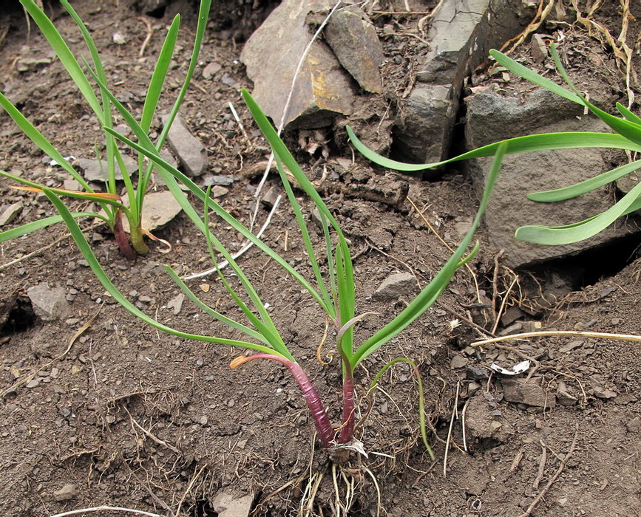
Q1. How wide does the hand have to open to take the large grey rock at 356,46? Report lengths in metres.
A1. Around 0.034m, I'd say.

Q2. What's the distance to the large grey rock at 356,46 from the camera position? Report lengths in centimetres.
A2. Close to 68.6cm.

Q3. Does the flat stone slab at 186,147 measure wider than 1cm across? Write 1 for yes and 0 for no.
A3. 1

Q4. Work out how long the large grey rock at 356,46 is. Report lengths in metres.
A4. That's around 0.067m.

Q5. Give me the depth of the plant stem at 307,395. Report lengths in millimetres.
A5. The depth is 513mm.

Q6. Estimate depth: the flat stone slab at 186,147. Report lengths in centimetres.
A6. 67.9cm, roughly.

